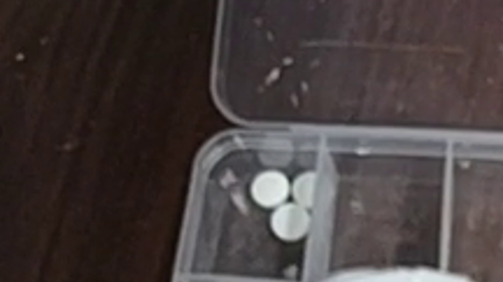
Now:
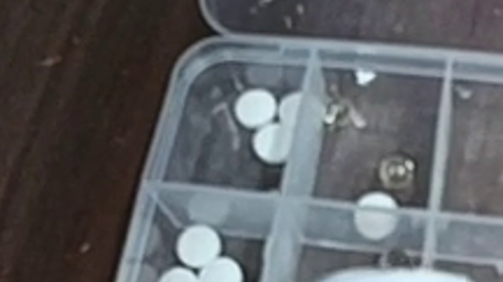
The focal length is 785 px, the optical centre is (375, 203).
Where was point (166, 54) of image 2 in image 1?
[182, 139]
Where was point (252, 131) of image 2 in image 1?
[269, 211]
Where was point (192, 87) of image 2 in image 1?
[210, 174]
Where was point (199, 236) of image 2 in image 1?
out of view
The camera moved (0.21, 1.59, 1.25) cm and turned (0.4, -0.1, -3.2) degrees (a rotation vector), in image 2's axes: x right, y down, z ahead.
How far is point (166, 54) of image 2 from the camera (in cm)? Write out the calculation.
Same point in image 1: (182, 139)
Lens distortion: too large to triangulate
Estimated depth ≈ 16.8 cm
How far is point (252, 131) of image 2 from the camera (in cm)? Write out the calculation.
Same point in image 1: (269, 211)
Lens distortion: small
Corrected for the turn = (269, 211) rotated by (-0.4, 0.1, 3.2) degrees = (270, 211)
Shift in y = 211 − 131 = 80 px
Pixels from centre = 211 − 203 = 8 px
Depth = (focal length × move down − pixels from centre × move ahead) ÷ shift = (785 × 1.59 − 8 × 1.25) ÷ 80 = (1248.15 − 10) ÷ 80 = 1238.15 ÷ 80 = 15.5 cm
